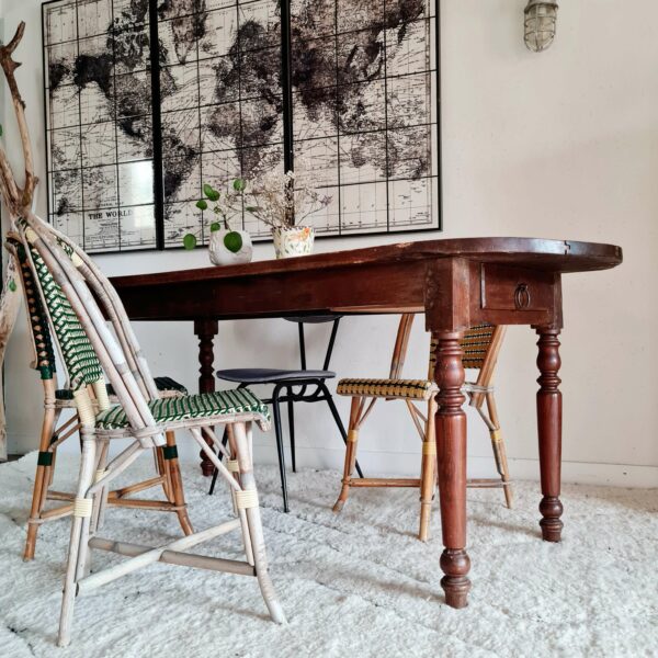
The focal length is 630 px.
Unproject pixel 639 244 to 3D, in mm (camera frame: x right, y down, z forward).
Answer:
(1254, -343, 2539)

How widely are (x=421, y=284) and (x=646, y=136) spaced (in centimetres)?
164

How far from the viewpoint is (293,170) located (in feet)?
9.85

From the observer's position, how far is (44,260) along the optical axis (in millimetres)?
1302

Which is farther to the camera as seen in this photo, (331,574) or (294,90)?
(294,90)

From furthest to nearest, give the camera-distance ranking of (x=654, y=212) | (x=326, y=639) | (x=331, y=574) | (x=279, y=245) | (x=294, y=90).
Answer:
(x=294, y=90) → (x=654, y=212) → (x=279, y=245) → (x=331, y=574) → (x=326, y=639)

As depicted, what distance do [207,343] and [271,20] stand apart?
1.60 m

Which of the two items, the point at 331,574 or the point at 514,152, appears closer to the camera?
the point at 331,574

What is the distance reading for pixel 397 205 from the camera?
287 centimetres

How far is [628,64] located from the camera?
2.55 meters

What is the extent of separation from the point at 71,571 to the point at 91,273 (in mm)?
682

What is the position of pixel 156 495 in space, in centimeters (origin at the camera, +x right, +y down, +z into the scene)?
(-69, 66, 250)

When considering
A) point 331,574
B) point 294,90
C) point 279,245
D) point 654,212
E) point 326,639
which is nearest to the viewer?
point 326,639

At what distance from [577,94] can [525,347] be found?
3.51ft

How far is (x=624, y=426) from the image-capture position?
2.58 metres

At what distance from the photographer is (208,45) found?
3.19m

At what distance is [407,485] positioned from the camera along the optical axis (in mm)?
2080

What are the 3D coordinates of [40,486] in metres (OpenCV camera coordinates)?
(-0.85, 0.46, 1.85)

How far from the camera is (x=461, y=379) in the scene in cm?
144

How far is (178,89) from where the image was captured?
326 centimetres

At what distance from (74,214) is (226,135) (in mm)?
1036

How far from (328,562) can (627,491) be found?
4.54 ft
